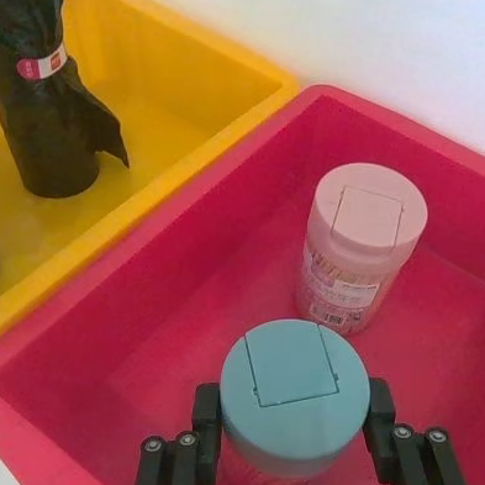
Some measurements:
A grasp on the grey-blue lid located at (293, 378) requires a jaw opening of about 5 cm.
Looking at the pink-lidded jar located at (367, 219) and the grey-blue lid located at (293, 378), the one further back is the pink-lidded jar.
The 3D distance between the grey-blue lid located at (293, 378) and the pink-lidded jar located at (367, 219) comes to 8 cm.
